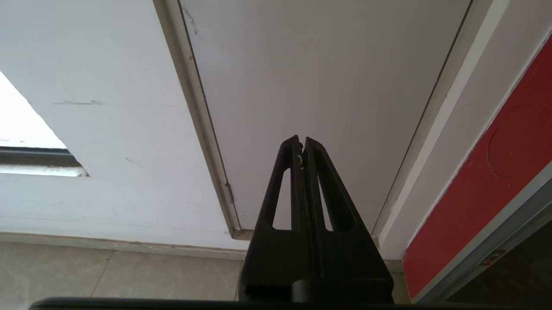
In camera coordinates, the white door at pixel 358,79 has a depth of 587mm.
